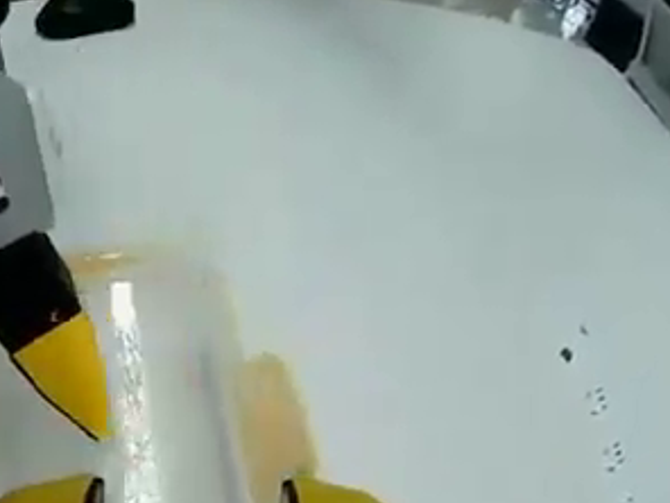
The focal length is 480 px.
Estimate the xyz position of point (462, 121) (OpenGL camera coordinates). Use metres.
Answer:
(0.131, 0.123, -0.446)

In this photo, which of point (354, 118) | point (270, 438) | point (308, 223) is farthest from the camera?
point (354, 118)

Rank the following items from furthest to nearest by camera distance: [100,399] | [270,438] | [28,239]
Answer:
[270,438], [100,399], [28,239]

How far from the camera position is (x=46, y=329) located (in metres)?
0.096

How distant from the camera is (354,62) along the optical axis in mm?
458

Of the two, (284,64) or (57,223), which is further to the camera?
(284,64)

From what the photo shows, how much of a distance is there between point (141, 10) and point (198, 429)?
1.423 feet

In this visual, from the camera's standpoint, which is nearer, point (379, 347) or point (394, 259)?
point (379, 347)

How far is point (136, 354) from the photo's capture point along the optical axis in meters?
0.223

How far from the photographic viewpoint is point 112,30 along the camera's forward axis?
0.396 meters

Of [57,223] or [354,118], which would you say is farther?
[354,118]

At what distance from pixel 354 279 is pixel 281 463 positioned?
0.393 ft

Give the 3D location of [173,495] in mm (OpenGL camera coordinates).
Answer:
(-67, -113, -189)

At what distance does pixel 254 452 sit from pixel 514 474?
156 mm

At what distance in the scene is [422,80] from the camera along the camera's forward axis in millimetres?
474

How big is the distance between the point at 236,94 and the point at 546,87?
1.443ft

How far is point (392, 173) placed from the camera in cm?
36.6

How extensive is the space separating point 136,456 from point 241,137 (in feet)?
0.775

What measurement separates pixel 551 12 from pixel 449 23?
371.5 cm

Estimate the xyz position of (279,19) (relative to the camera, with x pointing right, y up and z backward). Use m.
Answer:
(-0.047, 0.255, -0.483)

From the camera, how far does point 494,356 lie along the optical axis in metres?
0.292

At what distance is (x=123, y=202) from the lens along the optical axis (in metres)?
0.276

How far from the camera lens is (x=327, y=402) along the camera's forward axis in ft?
0.791
